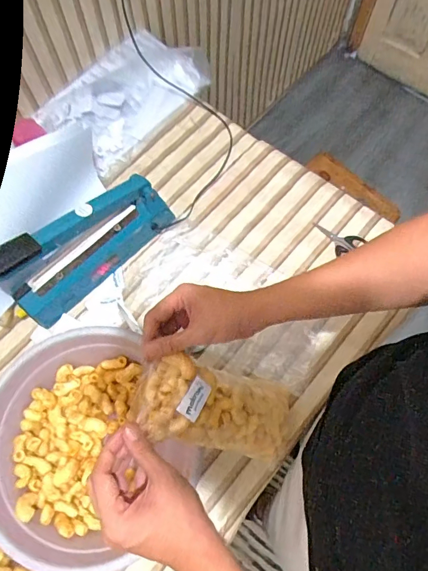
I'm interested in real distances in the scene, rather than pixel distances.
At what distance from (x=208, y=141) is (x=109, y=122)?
7.98 inches

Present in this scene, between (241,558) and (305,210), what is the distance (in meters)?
1.07

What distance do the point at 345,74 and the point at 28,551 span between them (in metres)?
2.08

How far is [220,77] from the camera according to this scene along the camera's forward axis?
1405 mm

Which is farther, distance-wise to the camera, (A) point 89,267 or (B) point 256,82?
(B) point 256,82

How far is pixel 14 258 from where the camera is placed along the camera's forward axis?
21.69 inches

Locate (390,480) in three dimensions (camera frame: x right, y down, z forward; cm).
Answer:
(17.4, 19.2, 39.5)

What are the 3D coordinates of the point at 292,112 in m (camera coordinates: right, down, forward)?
(0.345, -0.765, 1.771)

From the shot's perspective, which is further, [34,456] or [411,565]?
[34,456]

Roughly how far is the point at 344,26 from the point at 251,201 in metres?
1.47

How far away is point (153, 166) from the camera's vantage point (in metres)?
0.81

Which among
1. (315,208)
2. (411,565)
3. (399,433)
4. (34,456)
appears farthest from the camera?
(315,208)

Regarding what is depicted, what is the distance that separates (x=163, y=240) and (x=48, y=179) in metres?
0.23

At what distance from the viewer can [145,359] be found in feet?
1.52

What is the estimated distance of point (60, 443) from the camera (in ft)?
2.02

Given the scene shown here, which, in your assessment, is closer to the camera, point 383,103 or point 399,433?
point 399,433

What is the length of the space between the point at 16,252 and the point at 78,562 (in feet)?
1.35

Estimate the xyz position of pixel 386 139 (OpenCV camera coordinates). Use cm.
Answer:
(77.9, -65.9, 181.5)

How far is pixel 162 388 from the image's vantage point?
0.45 meters

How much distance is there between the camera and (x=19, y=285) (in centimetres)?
62.1

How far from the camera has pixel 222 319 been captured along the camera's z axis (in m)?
0.47

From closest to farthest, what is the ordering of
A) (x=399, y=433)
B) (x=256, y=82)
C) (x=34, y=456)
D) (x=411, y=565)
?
1. (x=411, y=565)
2. (x=399, y=433)
3. (x=34, y=456)
4. (x=256, y=82)

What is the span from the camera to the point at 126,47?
0.89 metres
